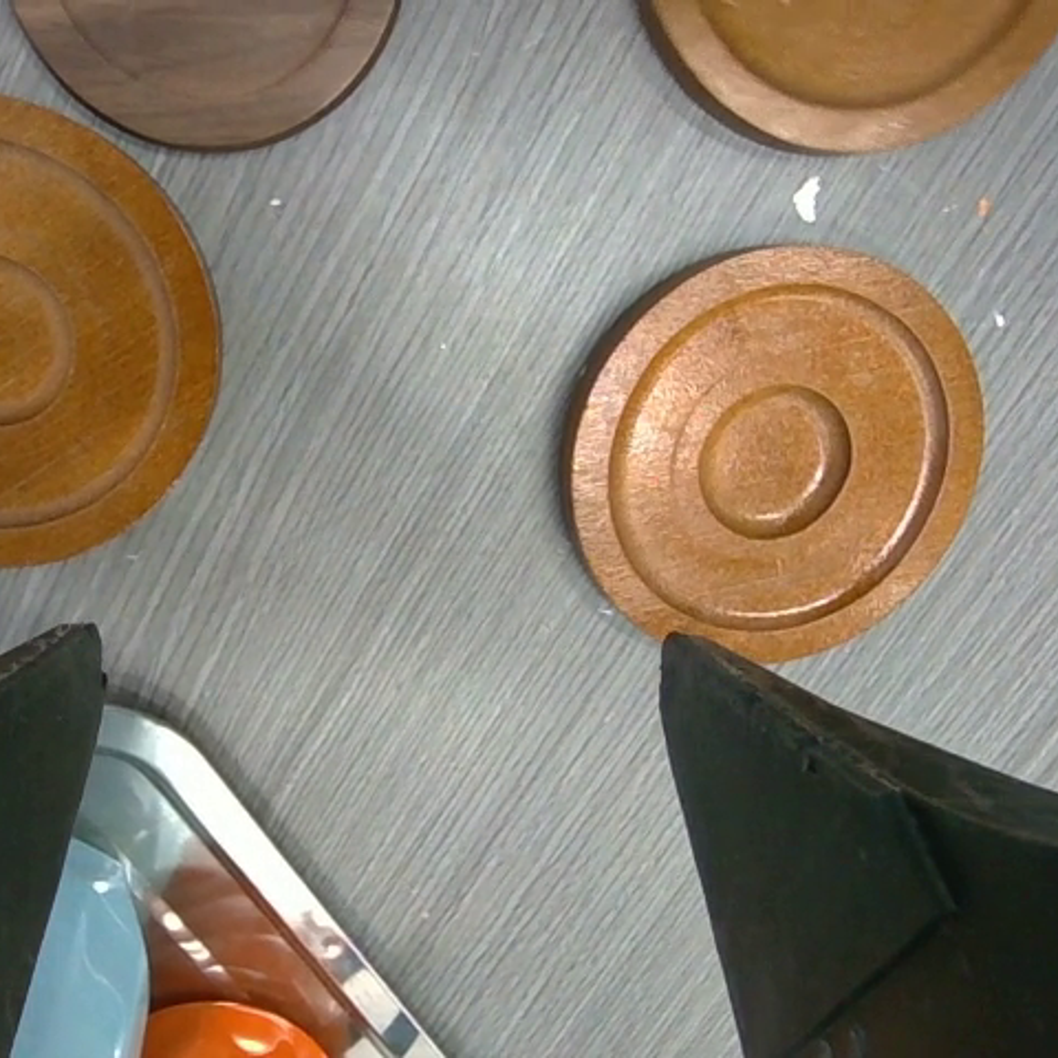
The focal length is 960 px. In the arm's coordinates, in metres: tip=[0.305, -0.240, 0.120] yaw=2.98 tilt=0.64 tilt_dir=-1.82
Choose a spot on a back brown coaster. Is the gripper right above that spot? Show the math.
Back brown coaster: at (210, 76)
Spot straight below the gripper: (360, 510)
Offset right in the picture ≈ -0.033 m
Offset up in the picture ≈ 0.103 m
Picture right, in the arm's axes = (cos(yaw), sin(yaw)) = (cos(2.98), sin(2.98)) = (-0.987, 0.161)
Picture up, in the arm's axes = (-sin(yaw), cos(yaw)) = (-0.161, -0.987)
Move = offset right × picture right + offset up × picture up = -0.033 × (-0.987, 0.161) + 0.103 × (-0.161, -0.987) = (0.016, -0.107) m
Target = tip + move = (0.305, -0.240) + (0.016, -0.107) = (0.321, -0.347) m
Distance to move = √(0.016² + (-0.107)²) = 0.108 m
Lined up (within 0.02 m)? 0.108 ≥ 0.02, so no
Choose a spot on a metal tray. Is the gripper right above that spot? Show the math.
Metal tray: at (247, 946)
Spot straight below the gripper: (360, 510)
Offset right in the picture ≈ -0.035 m
Offset up in the picture ≈ -0.132 m
Picture right, in the arm's axes = (cos(yaw), sin(yaw)) = (cos(2.98), sin(2.98)) = (-0.987, 0.161)
Picture up, in the arm's axes = (-sin(yaw), cos(yaw)) = (-0.161, -0.987)
Move = offset right × picture right + offset up × picture up = -0.035 × (-0.987, 0.161) + (-0.132) × (-0.161, -0.987) = (0.056, 0.125) m
Target = tip + move = (0.305, -0.240) + (0.056, 0.125) = (0.361, -0.115) m
Distance to move = √(0.056² + 0.125²) = 0.137 m
Lined up (within 0.02 m)? 0.137 ≥ 0.02, so no
